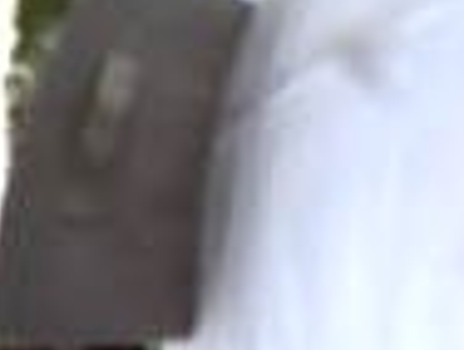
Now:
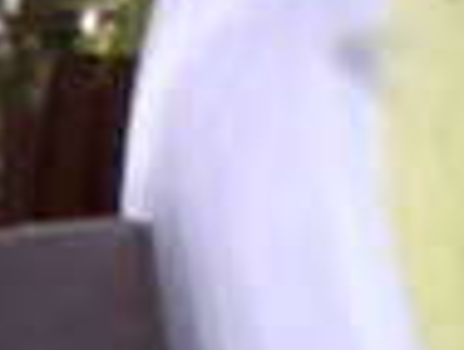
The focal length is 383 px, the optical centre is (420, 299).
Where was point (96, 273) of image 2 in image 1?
[199, 5]
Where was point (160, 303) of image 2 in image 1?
[234, 46]
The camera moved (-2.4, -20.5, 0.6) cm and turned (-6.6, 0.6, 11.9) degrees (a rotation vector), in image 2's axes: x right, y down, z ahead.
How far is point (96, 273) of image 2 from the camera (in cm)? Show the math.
In image 1: (199, 5)
Lens distortion: too large to triangulate
Estimated depth ≈ 19.6 cm
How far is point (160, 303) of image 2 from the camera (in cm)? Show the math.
In image 1: (234, 46)
Lens distortion: too large to triangulate
Estimated depth ≈ 22.8 cm
